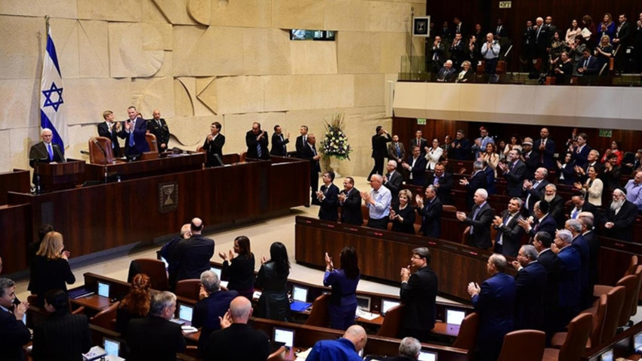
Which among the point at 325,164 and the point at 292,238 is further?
the point at 325,164

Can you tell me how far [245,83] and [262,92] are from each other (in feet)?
1.88

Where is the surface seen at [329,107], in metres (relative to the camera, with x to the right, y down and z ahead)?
(0.23, -1.91, 19.61)

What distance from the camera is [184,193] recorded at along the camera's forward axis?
41.9 feet

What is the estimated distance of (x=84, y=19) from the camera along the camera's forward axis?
14.2 metres

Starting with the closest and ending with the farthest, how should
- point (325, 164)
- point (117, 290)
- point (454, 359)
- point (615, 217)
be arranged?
1. point (454, 359)
2. point (117, 290)
3. point (615, 217)
4. point (325, 164)

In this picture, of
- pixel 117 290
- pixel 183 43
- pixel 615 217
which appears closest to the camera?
pixel 117 290

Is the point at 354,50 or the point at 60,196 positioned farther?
the point at 354,50

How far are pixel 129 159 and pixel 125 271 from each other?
2.15 metres

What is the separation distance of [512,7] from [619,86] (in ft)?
17.2

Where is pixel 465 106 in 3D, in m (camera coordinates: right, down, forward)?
(3.74, -1.92, 19.38)

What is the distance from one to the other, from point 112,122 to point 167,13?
3.17 metres

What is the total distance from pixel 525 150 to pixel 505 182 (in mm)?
1055

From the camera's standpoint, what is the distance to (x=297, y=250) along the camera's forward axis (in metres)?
11.8

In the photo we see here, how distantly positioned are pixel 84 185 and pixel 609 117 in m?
11.7

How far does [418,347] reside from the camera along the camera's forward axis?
5.39m

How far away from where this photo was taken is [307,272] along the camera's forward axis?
11453 mm

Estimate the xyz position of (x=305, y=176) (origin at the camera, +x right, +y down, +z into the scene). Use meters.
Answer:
(-0.31, -0.08, 15.10)

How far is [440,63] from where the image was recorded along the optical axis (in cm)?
2016

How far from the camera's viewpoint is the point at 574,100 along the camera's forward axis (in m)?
17.5

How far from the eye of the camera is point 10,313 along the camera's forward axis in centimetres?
586

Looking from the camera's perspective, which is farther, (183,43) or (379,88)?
(379,88)

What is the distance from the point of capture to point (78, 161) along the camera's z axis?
11.2m
